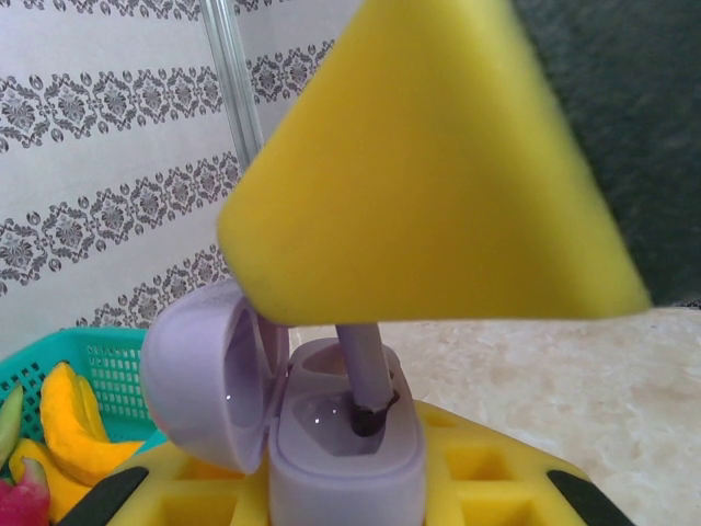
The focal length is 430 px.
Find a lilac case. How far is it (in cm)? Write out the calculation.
Pixel: (225, 388)
Edge pixels: (141, 354), (424, 477)
Size in pixels = √((424 - 141)² + (477 - 354)²) = 309 px
True size ≈ 3.8 cm
Distance = focal length × true size / size in pixels = 430 × 3.8 / 309 = 5.3 cm
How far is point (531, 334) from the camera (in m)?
0.509
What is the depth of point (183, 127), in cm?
64.3
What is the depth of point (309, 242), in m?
0.045
